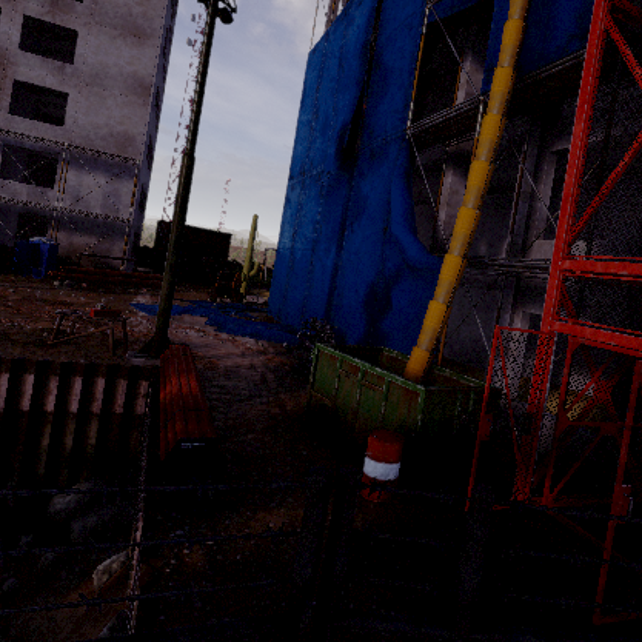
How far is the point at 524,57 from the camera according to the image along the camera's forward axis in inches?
378

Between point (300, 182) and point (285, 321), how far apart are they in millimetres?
7596

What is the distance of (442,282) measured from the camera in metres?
9.61

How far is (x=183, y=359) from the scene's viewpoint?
12.0m

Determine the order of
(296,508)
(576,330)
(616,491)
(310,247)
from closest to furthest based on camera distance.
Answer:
1. (616,491)
2. (576,330)
3. (296,508)
4. (310,247)

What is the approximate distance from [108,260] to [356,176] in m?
22.7

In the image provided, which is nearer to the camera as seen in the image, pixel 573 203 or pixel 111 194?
pixel 573 203

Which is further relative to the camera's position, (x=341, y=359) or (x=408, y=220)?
(x=408, y=220)

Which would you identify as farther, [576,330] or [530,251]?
[530,251]

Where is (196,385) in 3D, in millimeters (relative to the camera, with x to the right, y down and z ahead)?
(-2275, 1176, 9823)

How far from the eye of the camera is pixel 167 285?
14214mm

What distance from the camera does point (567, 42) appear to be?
8428 mm

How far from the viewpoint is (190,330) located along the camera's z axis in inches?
808

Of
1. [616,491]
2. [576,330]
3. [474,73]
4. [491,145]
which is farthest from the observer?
[474,73]

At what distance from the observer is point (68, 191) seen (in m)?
33.9

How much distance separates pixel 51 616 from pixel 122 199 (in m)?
29.9

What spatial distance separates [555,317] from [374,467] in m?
3.45

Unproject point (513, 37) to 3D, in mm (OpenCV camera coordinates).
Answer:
(3914, -5773, 9181)

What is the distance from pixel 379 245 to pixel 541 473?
9870 millimetres

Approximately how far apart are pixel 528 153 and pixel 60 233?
3135 cm

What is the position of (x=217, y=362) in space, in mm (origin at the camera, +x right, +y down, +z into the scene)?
(-2951, 1171, 15327)

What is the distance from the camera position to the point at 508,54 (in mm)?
9228

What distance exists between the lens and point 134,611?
5.62 m
